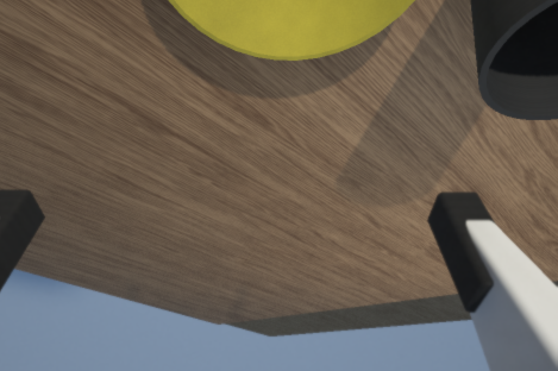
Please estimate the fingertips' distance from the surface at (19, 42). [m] The straight-line distance between the gripper tips and the surface at (19, 42) is 0.258 m.
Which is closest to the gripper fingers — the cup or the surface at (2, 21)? If you compare the cup and the surface at (2, 21), the one nearest the gripper jaws is the cup.
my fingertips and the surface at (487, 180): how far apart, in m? Distance from the fingertips to the surface at (487, 180): 0.349 m.
